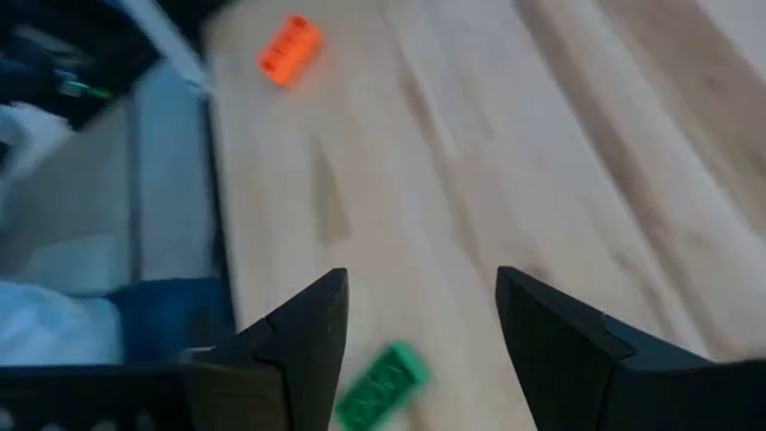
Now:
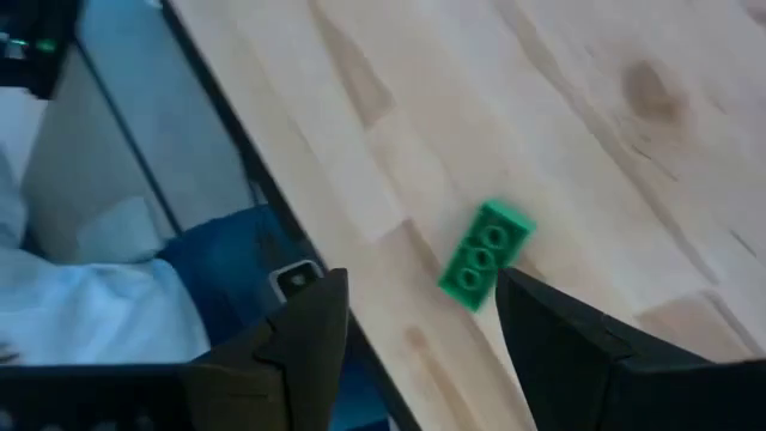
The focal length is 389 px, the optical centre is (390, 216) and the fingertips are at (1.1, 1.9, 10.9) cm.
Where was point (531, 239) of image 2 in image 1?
[422, 389]
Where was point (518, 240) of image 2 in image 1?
[412, 387]
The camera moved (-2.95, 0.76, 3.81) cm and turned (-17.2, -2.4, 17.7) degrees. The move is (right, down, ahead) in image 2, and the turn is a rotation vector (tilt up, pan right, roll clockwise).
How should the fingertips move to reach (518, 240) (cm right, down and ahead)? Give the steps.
Same point in image 1: (412, 387)
Lens distortion: small
Corrected for the turn = (412, 387) rotated by (17.2, 2.4, -17.7) degrees = (456, 247)
Shift in x = 456 - 518 = -62 px
Pixels from centre = 456 - 390 = 66 px
Depth = (focal length × move right - pixels from centre × move ahead) / shift = (389 × (-2.95) - 66 × 3.81) / (-62) = (-1147.55 - 251.46) / (-62) = -1399.01 / (-62) = 22.6 cm
Right of the camera = (x - centre x) × depth / focal length = (518 - 390) × 22.6 / 389 = 7.4 cm
Down from the camera = (y - centre y) × depth / focal length = (240 - 216) × 22.6 / 389 = 1.4 cm
Offset = (right, down, depth) - fingertips = (7.4, 1.4, 22.6) - (1.1, 1.9, 10.9) = (6.3, -0.5, 11.7) cm
Is that point where the fingertips would close? no
